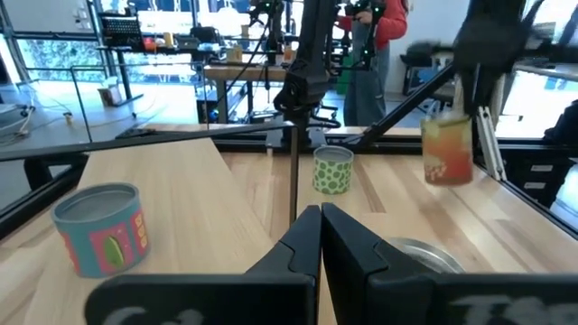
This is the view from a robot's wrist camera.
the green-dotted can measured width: 56 mm
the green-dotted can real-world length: 79 mm
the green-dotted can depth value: 464 mm
